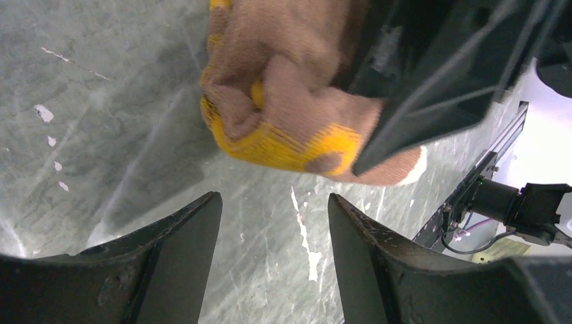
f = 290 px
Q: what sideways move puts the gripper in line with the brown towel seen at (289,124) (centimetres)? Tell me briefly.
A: That's 0.8 cm to the right.
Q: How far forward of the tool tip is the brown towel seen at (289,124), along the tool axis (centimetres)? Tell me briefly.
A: It's 0.6 cm.
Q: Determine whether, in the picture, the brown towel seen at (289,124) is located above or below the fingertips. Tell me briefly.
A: The brown towel seen at (289,124) appears above the fingertips in the picture.
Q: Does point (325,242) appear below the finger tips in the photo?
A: Yes.
